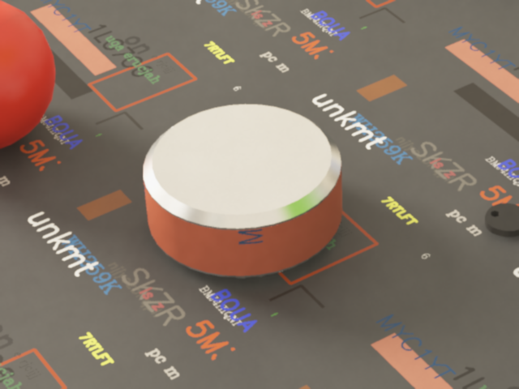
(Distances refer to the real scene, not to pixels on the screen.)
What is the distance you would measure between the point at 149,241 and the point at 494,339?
159 mm

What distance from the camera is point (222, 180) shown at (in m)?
0.770

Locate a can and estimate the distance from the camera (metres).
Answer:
(243, 190), 0.764 metres

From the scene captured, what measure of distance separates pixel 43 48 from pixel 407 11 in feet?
0.656

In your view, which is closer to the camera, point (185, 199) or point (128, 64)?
point (185, 199)

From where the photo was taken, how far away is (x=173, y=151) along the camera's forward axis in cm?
78.7

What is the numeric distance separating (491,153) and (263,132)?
111 millimetres

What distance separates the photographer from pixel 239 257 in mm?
761

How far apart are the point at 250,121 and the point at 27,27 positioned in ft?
0.370

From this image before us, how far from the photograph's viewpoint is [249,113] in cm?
80.6

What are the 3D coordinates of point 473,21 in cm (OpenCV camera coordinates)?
(10.8, -8.7, 91.7)

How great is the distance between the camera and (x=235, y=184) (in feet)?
2.518

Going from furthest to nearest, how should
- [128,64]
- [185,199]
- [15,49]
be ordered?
[128,64] > [15,49] > [185,199]

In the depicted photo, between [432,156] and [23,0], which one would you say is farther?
[23,0]

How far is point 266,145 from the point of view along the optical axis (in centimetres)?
78.8

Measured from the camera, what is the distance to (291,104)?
86.9 cm

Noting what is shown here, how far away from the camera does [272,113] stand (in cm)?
80.6

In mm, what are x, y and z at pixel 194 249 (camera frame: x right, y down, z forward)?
(-27, 23, 765)
